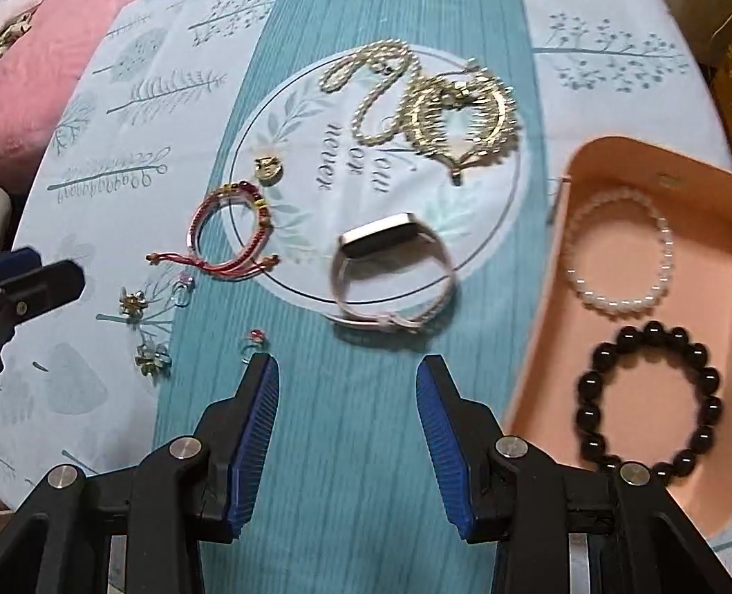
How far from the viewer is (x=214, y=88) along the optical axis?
31.6cm

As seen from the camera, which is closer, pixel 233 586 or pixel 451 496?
pixel 451 496

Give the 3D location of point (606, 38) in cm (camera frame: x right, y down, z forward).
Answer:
(18.4, -18.8, 23.6)

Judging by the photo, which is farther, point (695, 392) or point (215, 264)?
point (215, 264)

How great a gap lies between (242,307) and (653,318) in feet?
0.79

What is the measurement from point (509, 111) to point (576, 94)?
0.175ft

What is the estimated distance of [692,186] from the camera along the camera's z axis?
17.2cm

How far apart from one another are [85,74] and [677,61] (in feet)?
2.10

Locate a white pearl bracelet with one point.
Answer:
(622, 267)

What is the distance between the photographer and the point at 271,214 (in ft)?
0.87

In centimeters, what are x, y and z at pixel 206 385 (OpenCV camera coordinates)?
(-9.9, 5.7, 24.8)

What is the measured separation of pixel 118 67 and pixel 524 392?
1.698ft

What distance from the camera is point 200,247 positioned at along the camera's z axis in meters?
0.27

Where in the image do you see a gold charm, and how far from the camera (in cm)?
(269, 167), 27.1 cm

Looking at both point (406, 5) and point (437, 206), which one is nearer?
point (437, 206)

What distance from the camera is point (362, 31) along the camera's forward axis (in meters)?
0.29

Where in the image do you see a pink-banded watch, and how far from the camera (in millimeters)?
(390, 267), 237 millimeters

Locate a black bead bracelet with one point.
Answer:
[650, 405]

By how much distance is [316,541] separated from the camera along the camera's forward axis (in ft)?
0.68

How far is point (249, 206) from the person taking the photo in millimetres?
272

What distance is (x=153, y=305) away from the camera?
0.897 ft

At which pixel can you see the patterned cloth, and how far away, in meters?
(591, 18), 0.243 meters
